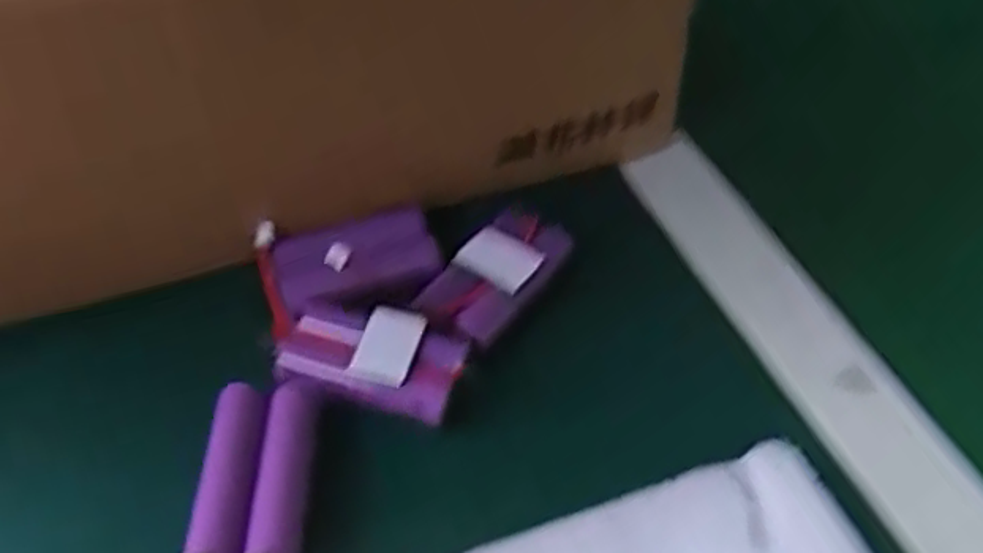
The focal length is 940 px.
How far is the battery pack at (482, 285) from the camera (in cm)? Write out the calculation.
Opposite edges: (537, 214), (434, 325)
Physical size ~ 6.1 cm
Size in pixels = sqrt((537 - 434)**2 + (325 - 214)**2) = 151 px
Distance from the camera = focal length * physical size / size in pixels = 940 * 6.1 / 151 = 38.0 cm
